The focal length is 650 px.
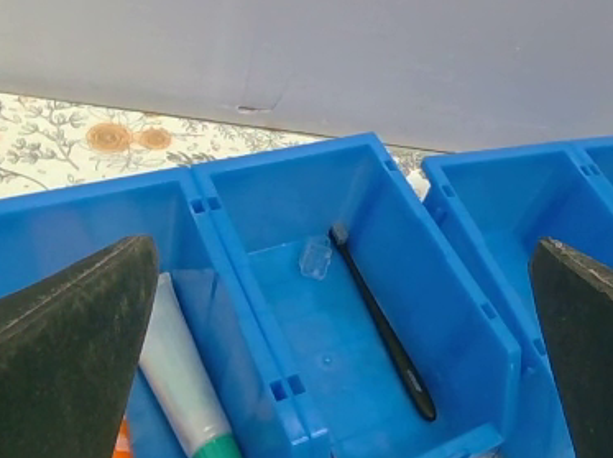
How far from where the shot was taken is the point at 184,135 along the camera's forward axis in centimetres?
62.1

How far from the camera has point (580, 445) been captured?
12.0cm

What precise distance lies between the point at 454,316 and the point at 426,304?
1.21 inches

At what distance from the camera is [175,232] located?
469mm

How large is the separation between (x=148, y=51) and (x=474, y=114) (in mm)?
336

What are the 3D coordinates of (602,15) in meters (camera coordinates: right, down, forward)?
(0.282, -0.203, 0.582)

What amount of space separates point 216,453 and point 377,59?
385 mm

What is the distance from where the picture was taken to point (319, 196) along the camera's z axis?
0.522m

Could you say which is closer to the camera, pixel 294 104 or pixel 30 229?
pixel 30 229

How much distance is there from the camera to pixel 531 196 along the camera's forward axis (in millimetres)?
582

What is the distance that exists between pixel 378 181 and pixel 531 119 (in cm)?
27.5

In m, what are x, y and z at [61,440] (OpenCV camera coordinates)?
(-0.039, 0.034, 0.108)

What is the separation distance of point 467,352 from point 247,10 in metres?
0.348

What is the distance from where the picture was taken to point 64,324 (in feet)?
0.353

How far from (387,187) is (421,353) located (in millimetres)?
129

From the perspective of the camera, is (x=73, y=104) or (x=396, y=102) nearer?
(x=73, y=104)

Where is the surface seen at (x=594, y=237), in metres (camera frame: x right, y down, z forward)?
(0.243, 0.007, 0.530)

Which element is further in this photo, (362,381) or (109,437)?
(362,381)

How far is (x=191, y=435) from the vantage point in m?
0.420

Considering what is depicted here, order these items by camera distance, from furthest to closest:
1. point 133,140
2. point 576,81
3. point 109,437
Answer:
point 576,81 → point 133,140 → point 109,437

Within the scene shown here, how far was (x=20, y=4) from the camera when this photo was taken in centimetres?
55.7

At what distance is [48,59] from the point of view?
0.601m

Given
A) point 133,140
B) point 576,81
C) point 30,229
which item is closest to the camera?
point 30,229
